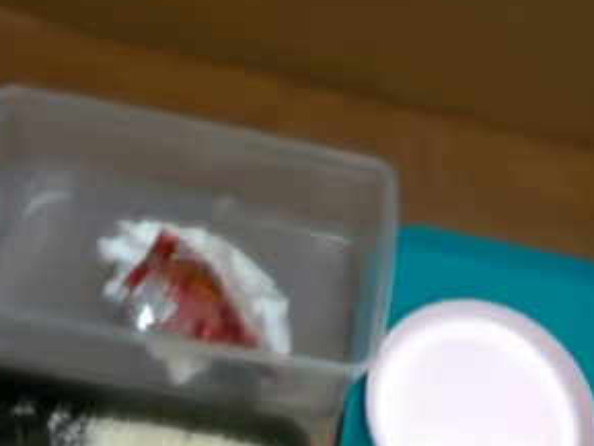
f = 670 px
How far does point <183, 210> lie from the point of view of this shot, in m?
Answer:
~0.60 m.
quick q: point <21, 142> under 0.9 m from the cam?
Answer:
Yes.
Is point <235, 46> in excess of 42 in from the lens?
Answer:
No.
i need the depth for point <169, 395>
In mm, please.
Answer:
~476 mm.
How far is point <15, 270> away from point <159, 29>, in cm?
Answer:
~30 cm.
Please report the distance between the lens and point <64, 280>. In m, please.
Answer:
~0.55 m.
